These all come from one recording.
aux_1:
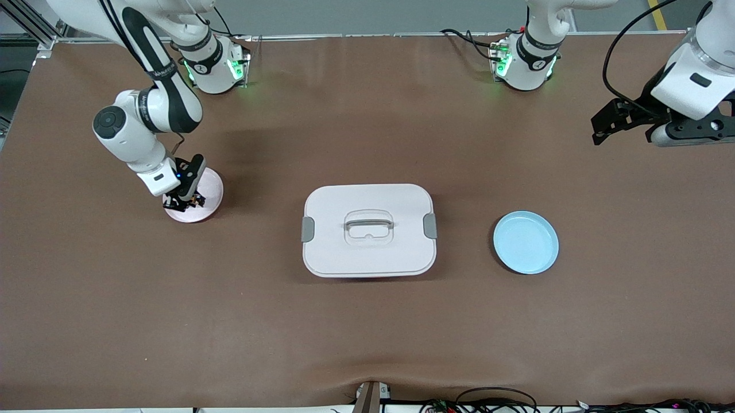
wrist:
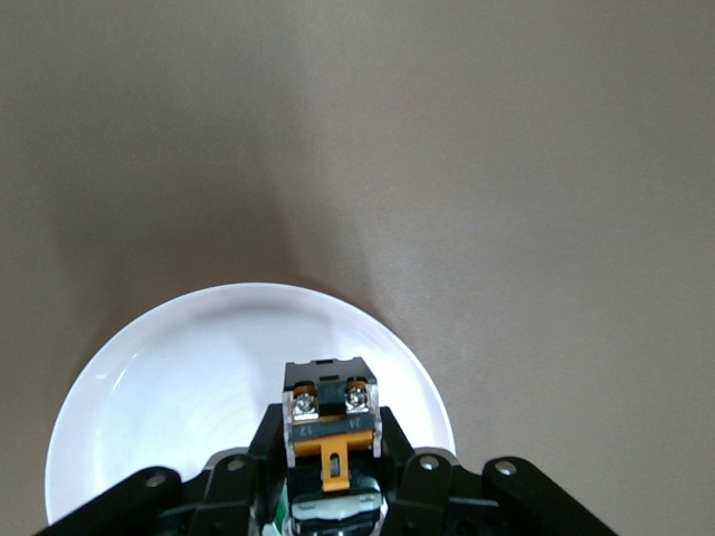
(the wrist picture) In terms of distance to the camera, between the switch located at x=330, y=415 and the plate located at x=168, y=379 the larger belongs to the plate.
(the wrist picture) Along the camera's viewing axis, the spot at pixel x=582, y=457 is 22.8 cm out.
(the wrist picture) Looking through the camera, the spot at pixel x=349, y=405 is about 13.1 cm away.
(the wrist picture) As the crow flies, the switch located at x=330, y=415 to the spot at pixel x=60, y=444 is 14.2 cm.
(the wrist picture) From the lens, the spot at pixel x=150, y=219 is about 20.0 cm away.
